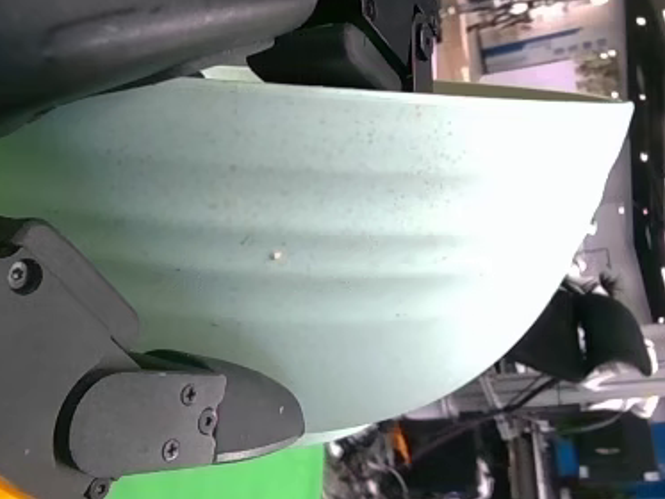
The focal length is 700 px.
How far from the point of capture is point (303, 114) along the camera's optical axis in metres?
0.13

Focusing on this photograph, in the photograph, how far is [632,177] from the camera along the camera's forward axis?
5.44 meters

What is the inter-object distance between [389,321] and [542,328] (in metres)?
2.08

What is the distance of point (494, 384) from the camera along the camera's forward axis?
2.56m

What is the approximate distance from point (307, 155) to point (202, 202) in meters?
0.02

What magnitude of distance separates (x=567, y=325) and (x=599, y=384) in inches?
13.91

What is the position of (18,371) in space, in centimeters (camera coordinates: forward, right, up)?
(10.3, -4.6, -1.8)

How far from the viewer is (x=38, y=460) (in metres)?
0.11

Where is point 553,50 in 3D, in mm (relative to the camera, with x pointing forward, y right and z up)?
(4917, 1582, 1424)

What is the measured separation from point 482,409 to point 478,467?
0.44m

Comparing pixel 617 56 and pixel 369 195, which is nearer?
pixel 369 195

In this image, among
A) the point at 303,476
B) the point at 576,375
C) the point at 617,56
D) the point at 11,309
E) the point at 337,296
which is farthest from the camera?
the point at 617,56

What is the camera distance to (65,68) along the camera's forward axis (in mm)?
80

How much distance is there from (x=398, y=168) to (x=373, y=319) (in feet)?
0.12

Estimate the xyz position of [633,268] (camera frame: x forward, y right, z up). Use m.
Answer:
(5.660, 2.441, -0.149)

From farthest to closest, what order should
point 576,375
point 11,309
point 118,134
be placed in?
1. point 576,375
2. point 118,134
3. point 11,309

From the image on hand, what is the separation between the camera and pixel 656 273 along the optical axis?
221.38 inches

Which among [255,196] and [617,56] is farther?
[617,56]

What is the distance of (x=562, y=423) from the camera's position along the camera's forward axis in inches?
101.84

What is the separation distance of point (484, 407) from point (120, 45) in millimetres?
2606

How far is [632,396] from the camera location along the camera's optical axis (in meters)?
2.41

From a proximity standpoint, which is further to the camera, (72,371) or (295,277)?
(295,277)

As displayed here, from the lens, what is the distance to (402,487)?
2.99m
